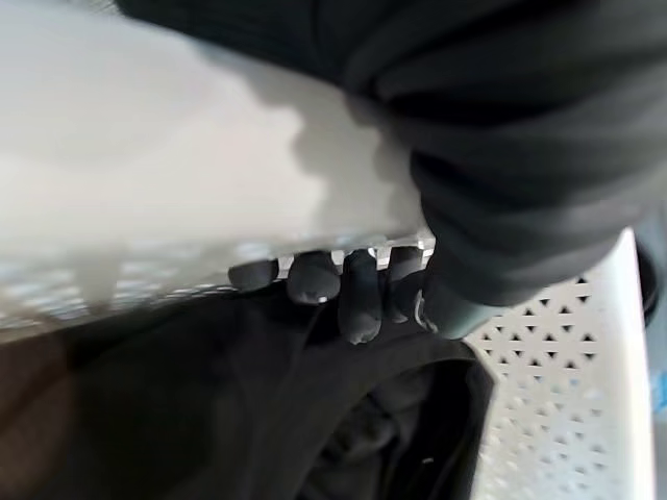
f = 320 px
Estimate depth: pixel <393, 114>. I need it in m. 0.061 metres.
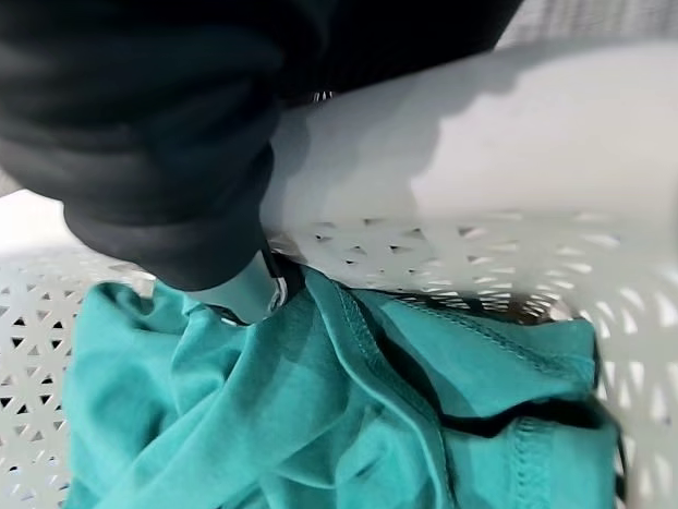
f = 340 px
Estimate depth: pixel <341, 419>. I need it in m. 0.110 metres.
